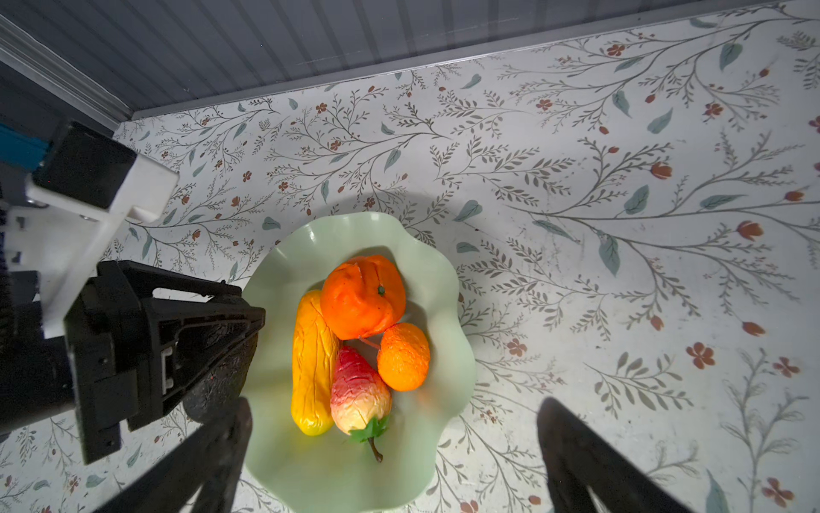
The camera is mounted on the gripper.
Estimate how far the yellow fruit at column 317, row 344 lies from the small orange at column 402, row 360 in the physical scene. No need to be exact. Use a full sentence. The 3D distance between the small orange at column 402, row 360 and the yellow fruit at column 317, row 344 comes to 3 inches.
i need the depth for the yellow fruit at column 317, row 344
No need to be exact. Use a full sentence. Along the camera's viewing axis, the yellow fruit at column 317, row 344 is 10 inches out.
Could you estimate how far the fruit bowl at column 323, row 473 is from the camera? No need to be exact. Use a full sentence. The picture puts the fruit bowl at column 323, row 473 at a depth of 10 inches.
